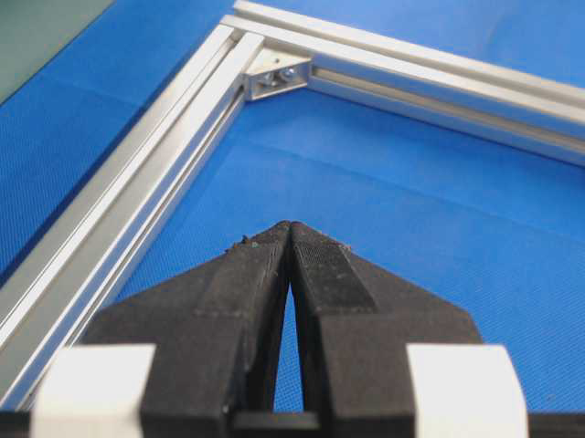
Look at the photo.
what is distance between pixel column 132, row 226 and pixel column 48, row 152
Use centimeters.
approx 8.8 cm
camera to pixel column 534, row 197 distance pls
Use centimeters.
Its depth is about 30.2 cm.
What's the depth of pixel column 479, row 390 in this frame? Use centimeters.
Its depth is about 6.3 cm.
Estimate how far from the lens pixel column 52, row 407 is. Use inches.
The depth is 2.4 in.
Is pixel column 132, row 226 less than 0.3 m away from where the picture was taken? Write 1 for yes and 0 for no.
1
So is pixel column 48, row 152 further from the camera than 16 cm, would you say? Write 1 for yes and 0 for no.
1
